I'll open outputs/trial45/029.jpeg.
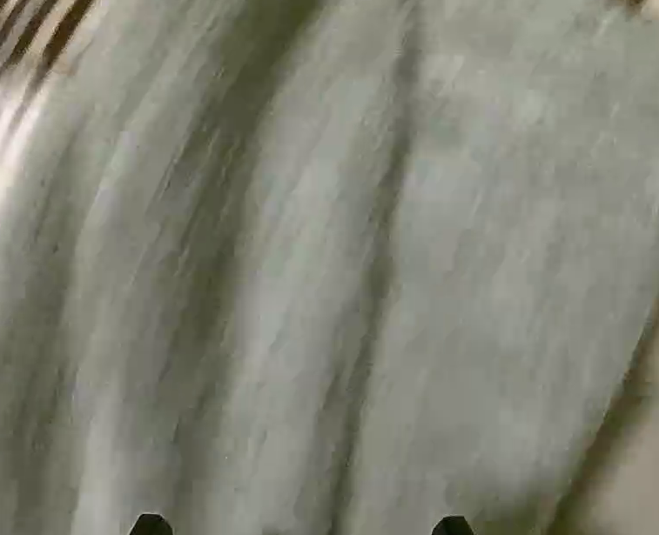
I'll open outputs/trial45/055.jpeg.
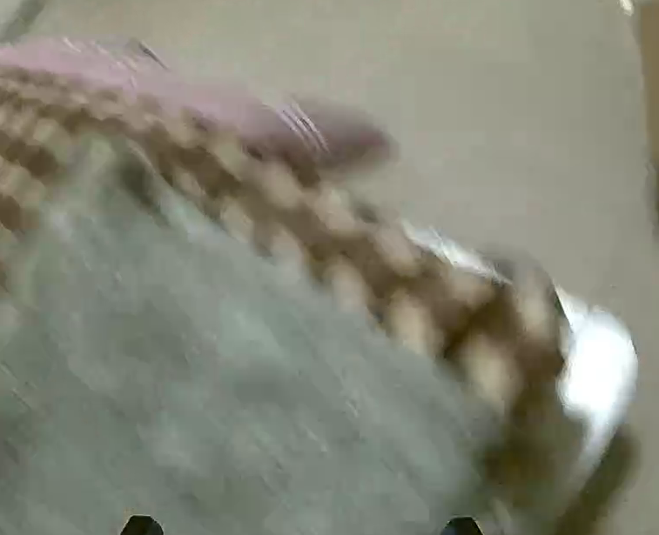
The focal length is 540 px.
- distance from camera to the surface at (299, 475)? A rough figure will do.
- 17 centimetres
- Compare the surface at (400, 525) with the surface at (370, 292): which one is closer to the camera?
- the surface at (400, 525)
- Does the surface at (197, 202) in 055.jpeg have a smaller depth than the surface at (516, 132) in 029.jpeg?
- no
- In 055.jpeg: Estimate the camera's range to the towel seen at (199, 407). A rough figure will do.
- 18 centimetres
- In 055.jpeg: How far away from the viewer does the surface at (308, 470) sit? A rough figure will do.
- 17 centimetres
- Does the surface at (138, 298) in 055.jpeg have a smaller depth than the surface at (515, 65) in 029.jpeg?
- no
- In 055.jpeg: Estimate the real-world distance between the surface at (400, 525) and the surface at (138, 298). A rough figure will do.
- 12 centimetres
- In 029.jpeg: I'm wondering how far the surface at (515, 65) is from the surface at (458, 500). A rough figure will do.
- 13 centimetres
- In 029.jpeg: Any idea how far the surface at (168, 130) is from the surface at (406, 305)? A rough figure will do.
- 9 centimetres
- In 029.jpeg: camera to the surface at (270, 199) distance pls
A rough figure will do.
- 16 centimetres
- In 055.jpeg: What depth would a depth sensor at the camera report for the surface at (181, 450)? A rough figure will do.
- 18 centimetres
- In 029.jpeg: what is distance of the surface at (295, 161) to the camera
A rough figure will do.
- 16 centimetres
